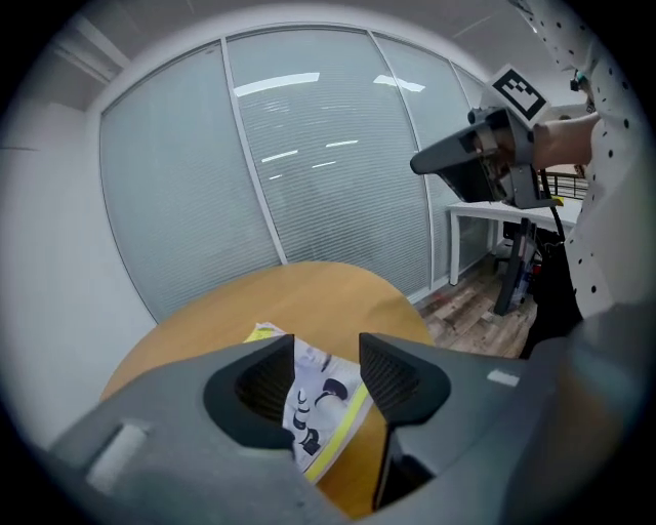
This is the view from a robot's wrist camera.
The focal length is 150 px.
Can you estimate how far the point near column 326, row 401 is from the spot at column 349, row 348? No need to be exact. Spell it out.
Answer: ten centimetres
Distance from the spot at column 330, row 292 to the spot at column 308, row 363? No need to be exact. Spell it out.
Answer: twenty-one centimetres
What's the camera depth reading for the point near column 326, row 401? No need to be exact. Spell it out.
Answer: fifteen centimetres
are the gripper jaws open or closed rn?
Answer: The jaws are open, with a clear gap between them.
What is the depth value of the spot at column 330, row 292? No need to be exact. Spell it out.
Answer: forty-one centimetres
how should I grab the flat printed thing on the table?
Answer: Pinch it gently by an edge.
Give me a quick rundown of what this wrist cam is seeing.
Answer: It's an indoor room with a round wooden table in front of a frosted or blinds-covered glass partition, and a printed white and yellow item lies on the table between the gripper jaws. On the right, a person in a spotted white top is holding up another dark device with a black-and-white marker on it. Behind them there's a white desk on a wood-look floor.
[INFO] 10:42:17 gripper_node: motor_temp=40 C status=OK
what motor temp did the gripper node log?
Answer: 40 C
